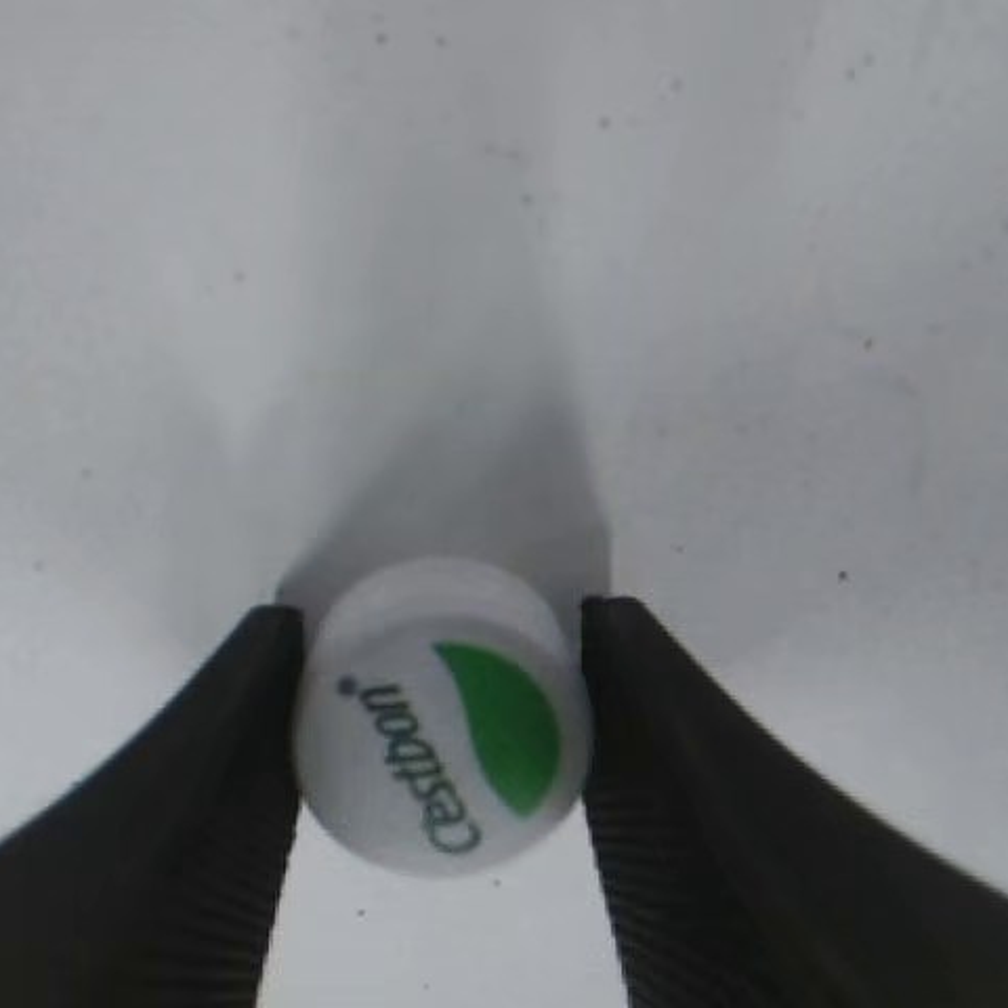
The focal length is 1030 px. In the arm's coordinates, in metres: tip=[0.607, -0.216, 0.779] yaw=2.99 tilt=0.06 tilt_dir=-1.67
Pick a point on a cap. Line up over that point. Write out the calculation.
Cap: pixel (442, 712)
Where the gripper would land: (446, 682)
Offset right in the picture ≈ -0.001 m
Offset up in the picture ≈ 0.007 m (measured parallel to the ground, though from here the point appears below the landing spot)
Picture right, in the arm's axes = (cos(yaw), sin(yaw)) = (cos(2.99), sin(2.99)) = (-0.989, 0.151)
Picture up, in the arm's axes = (-sin(yaw), cos(yaw)) = (-0.151, -0.989)
Move = offset right × picture right + offset up × picture up = -0.001 × (-0.989, 0.151) + 0.007 × (-0.151, -0.989) = (0.000, -0.007) m
Goal = tip + move = (0.607, -0.216) + (0.000, -0.007) = (0.607, -0.223) m
Length of the move = √(0.000² + (-0.007)²) = 0.007 m
Lined up already (within 0.02 m)? 0.007 < 0.02, so yes
